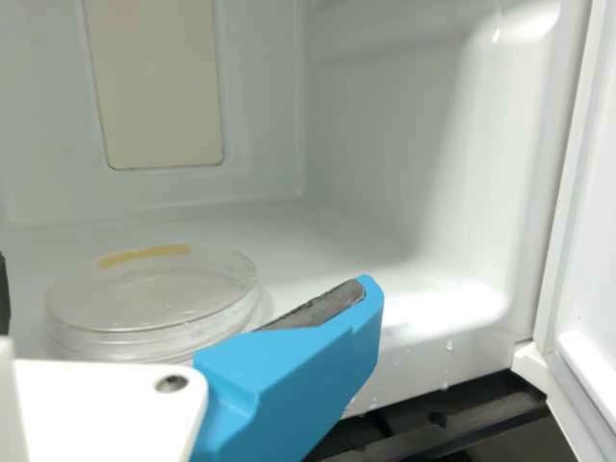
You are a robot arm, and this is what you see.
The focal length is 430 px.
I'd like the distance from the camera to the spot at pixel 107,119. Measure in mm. Around 344mm.
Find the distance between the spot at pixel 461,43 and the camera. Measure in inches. Around 8.5in.
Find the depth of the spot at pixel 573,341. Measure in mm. I'd estimate 184mm.
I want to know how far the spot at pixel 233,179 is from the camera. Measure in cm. That's 39.0cm.
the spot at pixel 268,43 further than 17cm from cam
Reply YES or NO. YES
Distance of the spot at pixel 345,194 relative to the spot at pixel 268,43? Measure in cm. Close to 14.5cm.
